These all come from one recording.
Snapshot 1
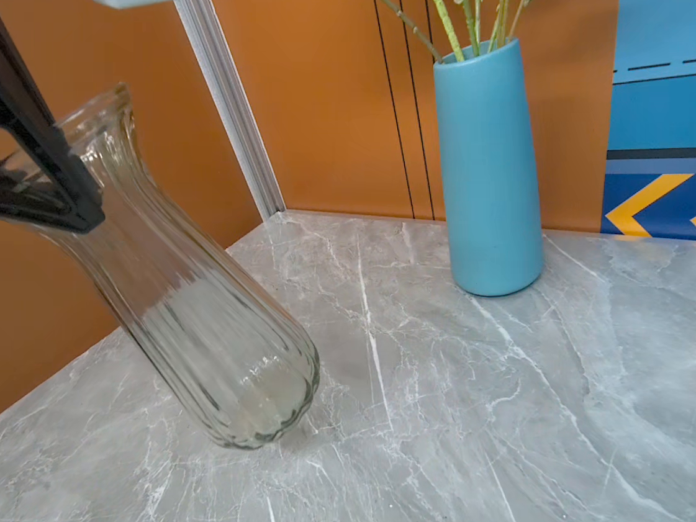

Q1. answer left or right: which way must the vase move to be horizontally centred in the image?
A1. left

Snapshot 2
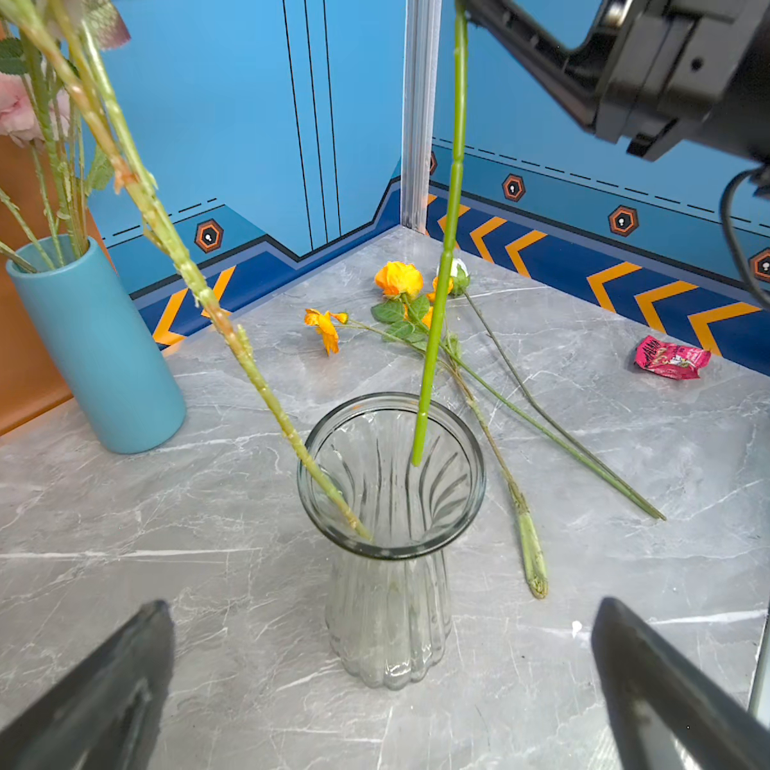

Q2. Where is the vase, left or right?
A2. left

